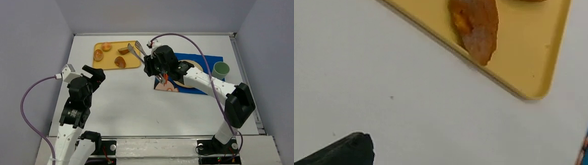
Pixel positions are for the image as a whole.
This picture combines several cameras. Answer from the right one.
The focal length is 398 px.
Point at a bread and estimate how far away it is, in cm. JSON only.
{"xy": [476, 20], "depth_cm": 43.6}
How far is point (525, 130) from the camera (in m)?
0.481
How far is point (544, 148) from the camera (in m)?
0.495
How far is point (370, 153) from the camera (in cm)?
15.3
